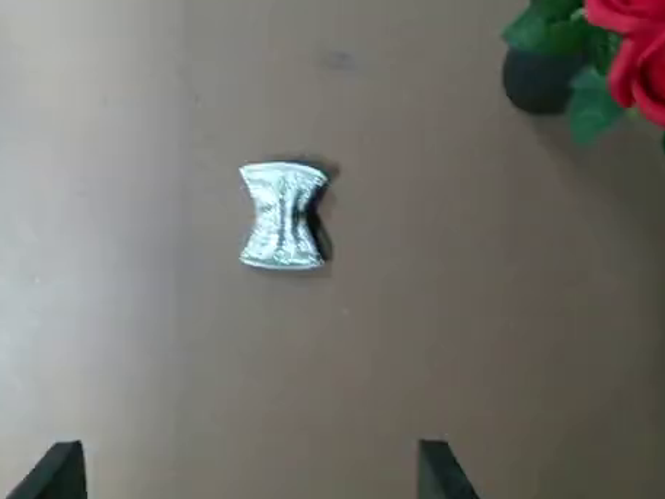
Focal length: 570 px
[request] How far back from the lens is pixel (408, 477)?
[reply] 68.7 centimeters
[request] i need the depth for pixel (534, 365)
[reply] 67.9 centimeters
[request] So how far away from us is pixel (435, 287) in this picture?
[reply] 66.1 centimeters
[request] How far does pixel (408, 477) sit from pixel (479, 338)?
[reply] 19.1 centimeters
